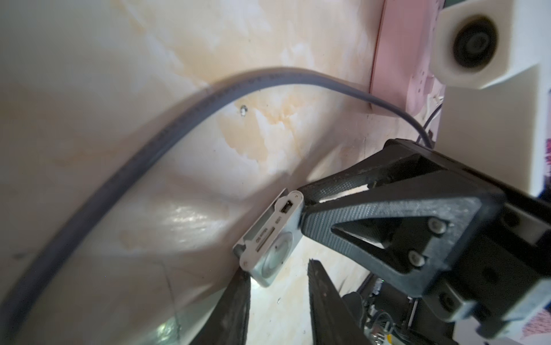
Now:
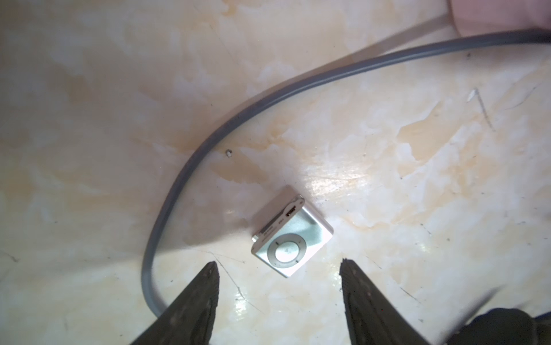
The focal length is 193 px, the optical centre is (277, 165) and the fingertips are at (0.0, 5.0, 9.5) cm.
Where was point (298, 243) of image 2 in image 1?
[288, 242]
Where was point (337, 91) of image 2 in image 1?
[326, 99]
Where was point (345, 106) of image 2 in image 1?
[327, 115]
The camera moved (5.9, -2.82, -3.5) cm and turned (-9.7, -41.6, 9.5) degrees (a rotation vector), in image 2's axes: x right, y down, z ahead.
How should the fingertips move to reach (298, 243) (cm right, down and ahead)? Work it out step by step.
In image 1: (288, 242)
Lens distortion: small
Without the rotation = (288, 242) rotated by (9.7, 41.6, -9.5) degrees = (479, 210)
Disparity in x = 479 − 298 = 181 px
Pixels from centre = 479 − 277 = 202 px
Depth = (focal length × move right − pixels from centre × move ahead) / disparity = (193 × 5.9 − 202 × (-3.5)) / 181 = (1138.7 − (-707)) / 181 = 1845.7 / 181 = 10.2 cm
Right of the camera ≈ 1.1 cm
Down from the camera ≈ 3.9 cm
Offset = (right, down, depth) − fingertips = (1.1, 3.9, 10.2) − (0.0, 5.0, 9.5) = (1.1, -1.1, 0.7) cm
Is that point where the fingertips would close? maybe
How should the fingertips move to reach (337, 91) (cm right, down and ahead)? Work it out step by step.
In image 1: (326, 99)
Lens distortion: small
Without the rotation = (326, 99) rotated by (9.7, 41.6, -9.5) degrees = (552, -41)
Disparity in x = 552 − 337 = 215 px
Pixels from centre = 552 − 277 = 275 px
Depth = (focal length × move right − pixels from centre × move ahead) / disparity = (193 × 5.9 − 275 × (-3.5)) / 215 = (1138.7 − (-962.5)) / 215 = 2101.2 / 215 = 9.8 cm
Right of the camera ≈ 3.0 cm
Down from the camera ≈ -3.5 cm
Offset = (right, down, depth) − fingertips = (3.0, -3.5, 9.8) − (0.0, 5.0, 9.5) = (3.0, -8.5, 0.3) cm
Is that point where the fingertips would close? no
